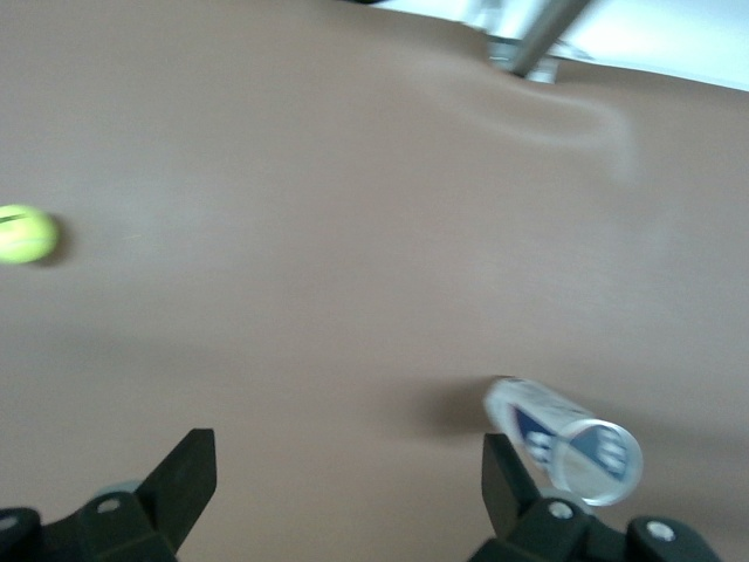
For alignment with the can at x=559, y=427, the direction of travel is right.
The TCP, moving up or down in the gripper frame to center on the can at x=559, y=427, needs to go 8.6 cm down.
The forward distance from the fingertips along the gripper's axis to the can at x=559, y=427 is 23.4 cm.
